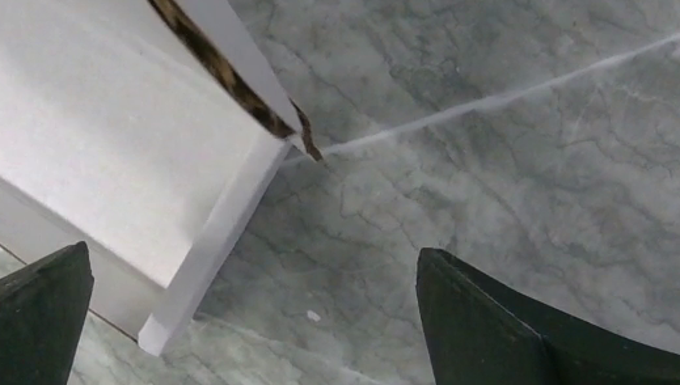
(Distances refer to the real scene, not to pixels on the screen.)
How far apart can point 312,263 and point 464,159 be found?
55 mm

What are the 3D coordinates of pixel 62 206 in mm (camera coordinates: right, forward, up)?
(-92, 179, -5)

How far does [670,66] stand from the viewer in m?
0.151

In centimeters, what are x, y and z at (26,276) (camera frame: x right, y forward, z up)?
(-6.6, 11.3, -1.8)

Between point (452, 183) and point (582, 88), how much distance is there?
4.1cm

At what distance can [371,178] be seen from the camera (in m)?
0.168

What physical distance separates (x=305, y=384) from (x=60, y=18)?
140 mm

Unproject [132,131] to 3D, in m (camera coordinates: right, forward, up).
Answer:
(-0.065, 0.171, 0.019)

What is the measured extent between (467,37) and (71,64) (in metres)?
0.119

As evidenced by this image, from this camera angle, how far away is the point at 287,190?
0.172 m

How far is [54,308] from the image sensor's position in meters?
0.117

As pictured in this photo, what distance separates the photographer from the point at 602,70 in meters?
0.154

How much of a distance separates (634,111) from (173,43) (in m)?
0.127

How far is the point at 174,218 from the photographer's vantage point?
17.6 centimetres

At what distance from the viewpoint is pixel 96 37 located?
16.7 centimetres

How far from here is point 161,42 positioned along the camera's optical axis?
0.539 ft

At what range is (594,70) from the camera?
15.4 cm

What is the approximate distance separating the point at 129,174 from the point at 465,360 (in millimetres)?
116
